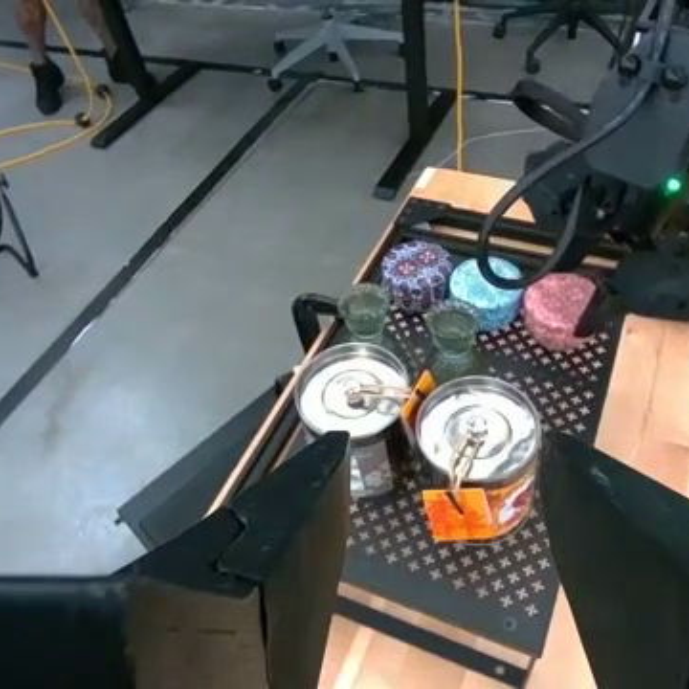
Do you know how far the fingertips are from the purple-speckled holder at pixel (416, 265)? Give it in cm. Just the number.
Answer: 44.7
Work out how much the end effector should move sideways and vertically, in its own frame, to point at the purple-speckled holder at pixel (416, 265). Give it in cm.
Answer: right: 1.4 and down: 6.0
